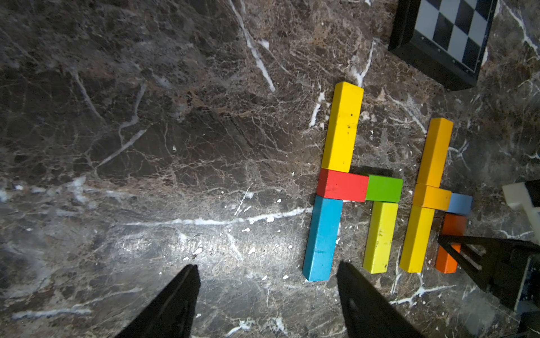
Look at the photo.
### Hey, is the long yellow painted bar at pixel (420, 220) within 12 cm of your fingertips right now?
no

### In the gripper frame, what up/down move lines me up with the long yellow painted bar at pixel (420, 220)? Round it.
down: 10 cm

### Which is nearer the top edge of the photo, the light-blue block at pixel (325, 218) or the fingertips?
the light-blue block at pixel (325, 218)

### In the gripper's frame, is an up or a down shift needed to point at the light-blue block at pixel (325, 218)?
down

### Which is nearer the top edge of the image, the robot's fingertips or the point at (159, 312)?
the robot's fingertips

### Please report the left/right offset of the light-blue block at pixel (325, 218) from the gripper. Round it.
right: 7 cm

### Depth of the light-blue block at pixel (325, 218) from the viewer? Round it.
21 cm

